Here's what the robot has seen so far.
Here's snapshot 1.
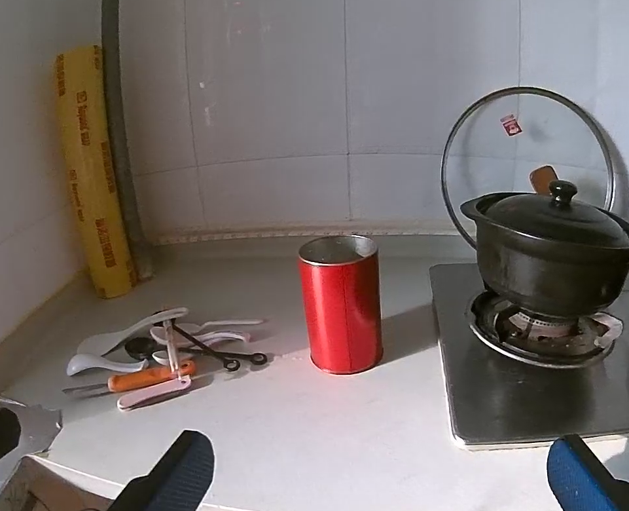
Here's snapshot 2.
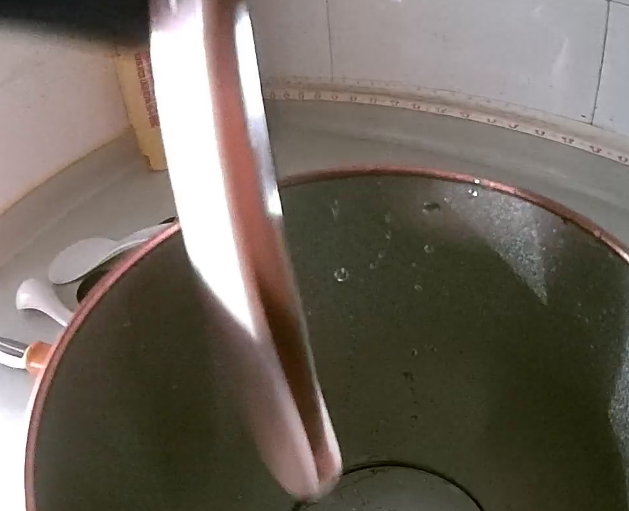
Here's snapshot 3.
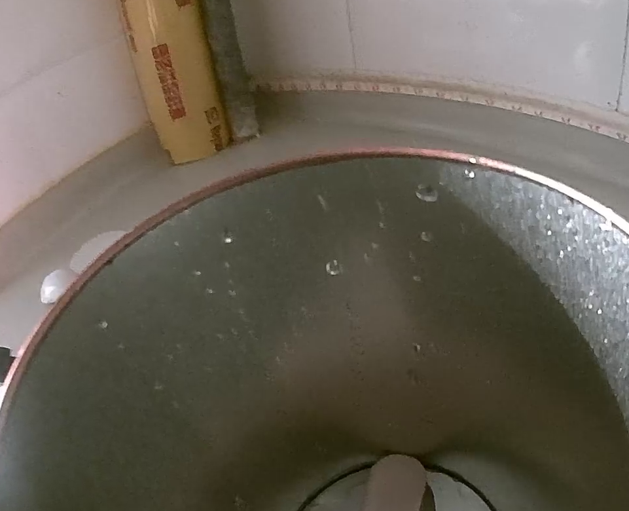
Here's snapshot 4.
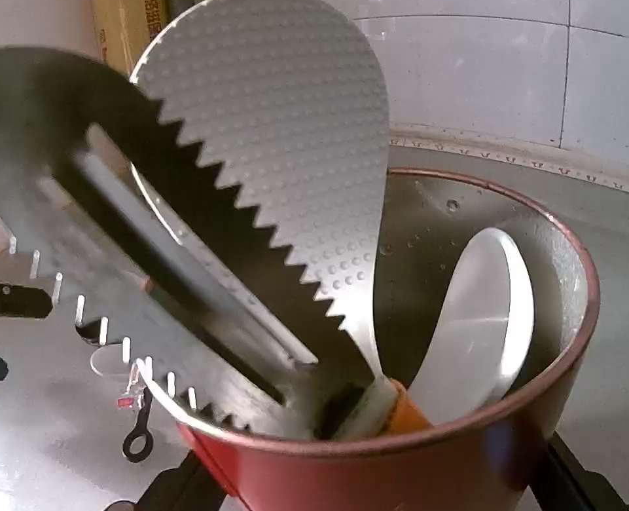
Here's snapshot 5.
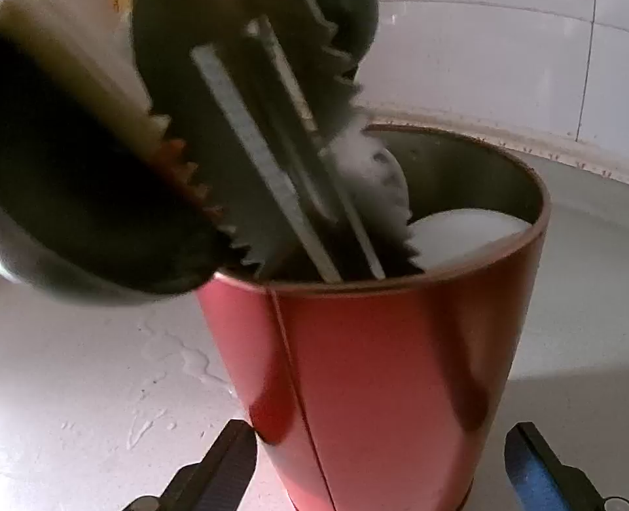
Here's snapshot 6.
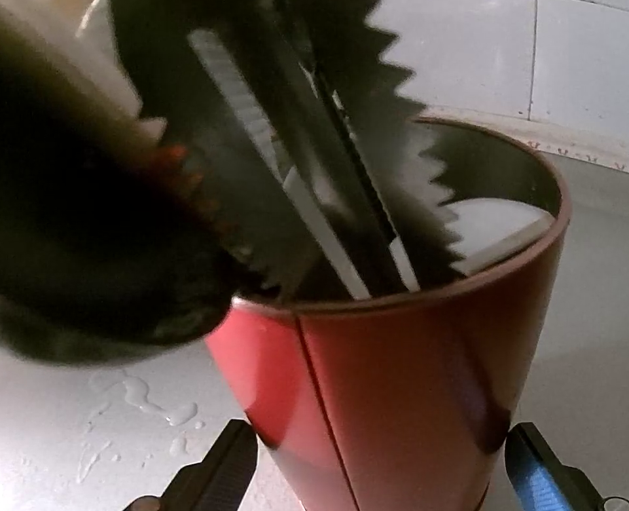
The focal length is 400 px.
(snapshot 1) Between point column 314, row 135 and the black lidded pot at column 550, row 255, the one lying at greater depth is point column 314, row 135.
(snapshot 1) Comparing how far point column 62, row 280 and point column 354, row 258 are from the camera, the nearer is point column 354, row 258.
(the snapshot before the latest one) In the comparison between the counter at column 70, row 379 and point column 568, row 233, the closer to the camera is the counter at column 70, row 379.
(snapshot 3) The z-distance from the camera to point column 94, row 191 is 17.8 inches.
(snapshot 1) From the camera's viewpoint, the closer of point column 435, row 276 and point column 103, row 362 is point column 103, row 362.
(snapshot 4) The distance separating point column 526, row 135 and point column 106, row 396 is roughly 16.3 inches.
